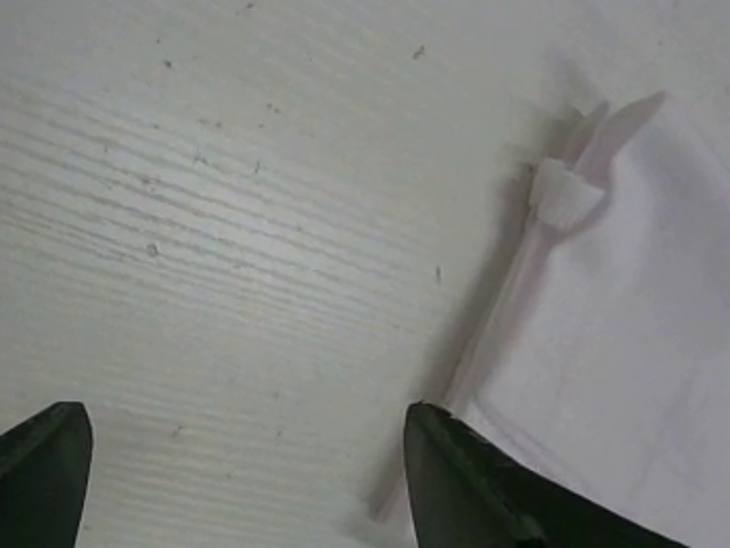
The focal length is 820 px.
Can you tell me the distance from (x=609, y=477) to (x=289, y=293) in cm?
14.3

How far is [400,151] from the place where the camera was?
0.790ft

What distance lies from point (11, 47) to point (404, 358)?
134mm

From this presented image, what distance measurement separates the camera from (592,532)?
0.087 metres

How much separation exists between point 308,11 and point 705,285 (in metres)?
0.169

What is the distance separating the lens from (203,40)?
20.5cm

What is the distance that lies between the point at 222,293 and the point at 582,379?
0.441 ft

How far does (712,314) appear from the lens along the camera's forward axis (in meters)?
0.305

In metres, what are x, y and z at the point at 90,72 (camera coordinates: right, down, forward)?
(-0.064, -0.047, 0.188)

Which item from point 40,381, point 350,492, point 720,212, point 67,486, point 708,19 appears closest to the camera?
point 67,486

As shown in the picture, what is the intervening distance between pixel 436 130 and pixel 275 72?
5.5 cm

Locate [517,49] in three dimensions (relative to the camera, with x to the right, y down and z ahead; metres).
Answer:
(0.047, -0.070, 0.268)

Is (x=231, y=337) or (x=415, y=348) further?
(x=415, y=348)

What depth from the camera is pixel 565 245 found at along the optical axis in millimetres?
262

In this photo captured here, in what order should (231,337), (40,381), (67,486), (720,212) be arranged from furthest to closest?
(720,212)
(231,337)
(40,381)
(67,486)

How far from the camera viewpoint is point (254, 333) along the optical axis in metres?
0.213

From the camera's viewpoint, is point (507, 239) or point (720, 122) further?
point (720, 122)

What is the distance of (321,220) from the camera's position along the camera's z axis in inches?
8.86

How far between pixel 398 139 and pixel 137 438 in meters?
0.112

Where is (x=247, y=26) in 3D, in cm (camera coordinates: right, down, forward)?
(-3.1, -6.4, 21.3)

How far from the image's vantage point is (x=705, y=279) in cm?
29.6

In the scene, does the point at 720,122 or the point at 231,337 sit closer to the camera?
the point at 231,337

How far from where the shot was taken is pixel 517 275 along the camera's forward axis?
0.262 m
